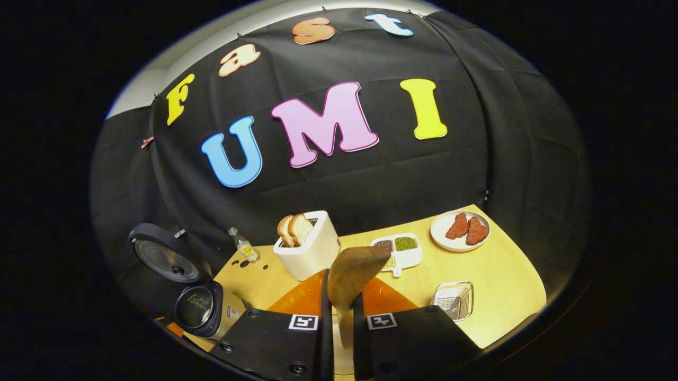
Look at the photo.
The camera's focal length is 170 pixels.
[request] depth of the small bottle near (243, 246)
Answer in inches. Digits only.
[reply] 23.0
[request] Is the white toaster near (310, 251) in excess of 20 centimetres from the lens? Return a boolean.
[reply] true
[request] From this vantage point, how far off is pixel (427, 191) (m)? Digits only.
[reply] 0.704
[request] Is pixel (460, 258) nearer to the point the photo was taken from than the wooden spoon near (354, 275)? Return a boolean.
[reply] false
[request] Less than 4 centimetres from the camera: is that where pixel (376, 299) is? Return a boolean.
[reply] false
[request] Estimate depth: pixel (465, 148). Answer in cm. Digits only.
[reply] 61.9
